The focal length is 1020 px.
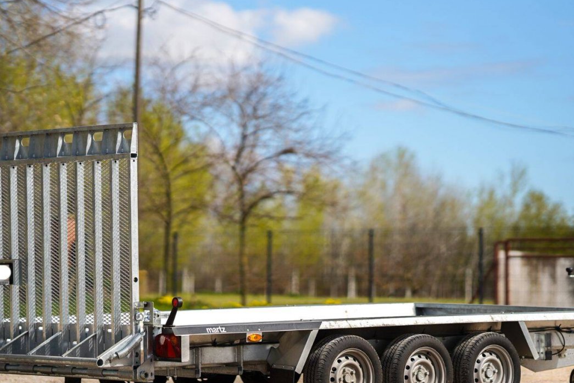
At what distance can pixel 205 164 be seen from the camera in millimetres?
35224

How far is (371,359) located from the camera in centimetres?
972

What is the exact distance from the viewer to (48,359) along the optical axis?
9155 mm

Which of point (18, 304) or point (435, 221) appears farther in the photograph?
point (435, 221)

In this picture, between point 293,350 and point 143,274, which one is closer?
point 293,350

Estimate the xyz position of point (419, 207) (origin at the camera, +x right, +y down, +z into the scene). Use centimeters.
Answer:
(806, 100, 6188)

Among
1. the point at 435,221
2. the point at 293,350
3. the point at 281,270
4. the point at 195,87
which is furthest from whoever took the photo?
the point at 435,221

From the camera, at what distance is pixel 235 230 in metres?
38.7

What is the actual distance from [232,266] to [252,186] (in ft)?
31.8

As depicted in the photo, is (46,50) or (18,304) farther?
(46,50)

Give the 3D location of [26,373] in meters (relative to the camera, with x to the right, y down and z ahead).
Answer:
(-2.42, 1.68, 9.49)

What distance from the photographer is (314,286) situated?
133ft

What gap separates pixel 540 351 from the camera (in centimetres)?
1130

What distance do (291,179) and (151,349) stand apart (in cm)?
2412

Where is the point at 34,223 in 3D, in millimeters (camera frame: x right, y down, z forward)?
(-2413, 306, 9857)

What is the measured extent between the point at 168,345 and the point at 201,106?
26.3 m

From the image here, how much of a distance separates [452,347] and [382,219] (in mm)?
51762

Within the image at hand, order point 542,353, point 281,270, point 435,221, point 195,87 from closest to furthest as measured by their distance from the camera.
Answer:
1. point 542,353
2. point 195,87
3. point 281,270
4. point 435,221

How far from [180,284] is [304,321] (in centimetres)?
3229

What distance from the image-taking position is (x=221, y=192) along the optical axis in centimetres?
3593

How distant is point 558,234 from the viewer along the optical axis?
4266 cm

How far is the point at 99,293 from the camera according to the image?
9201 millimetres

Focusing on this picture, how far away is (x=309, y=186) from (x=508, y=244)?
7171 millimetres
